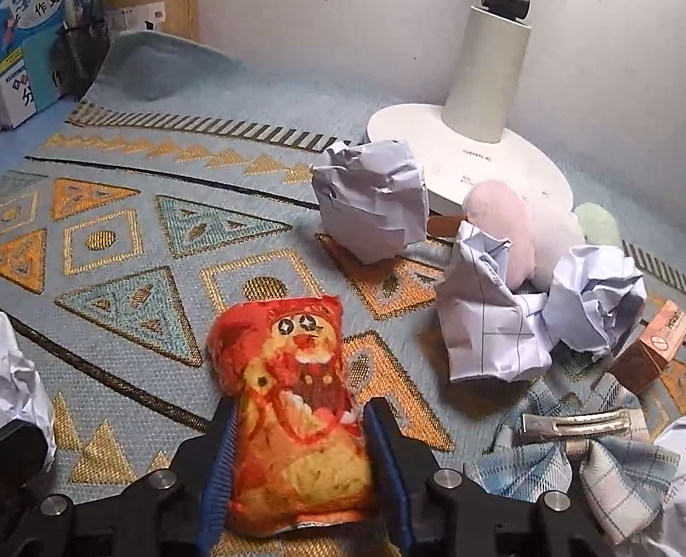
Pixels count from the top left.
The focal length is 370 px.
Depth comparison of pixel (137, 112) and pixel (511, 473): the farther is pixel (137, 112).
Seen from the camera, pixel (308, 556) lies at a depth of 9.1 cm.
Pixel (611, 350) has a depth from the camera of 12.9 cm.
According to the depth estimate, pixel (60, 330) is 13.0 cm from the camera.
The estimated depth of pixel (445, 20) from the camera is 25.7 cm.
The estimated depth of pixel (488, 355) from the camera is 12.1 cm.
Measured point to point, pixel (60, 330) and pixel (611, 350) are 24.1 cm apart.
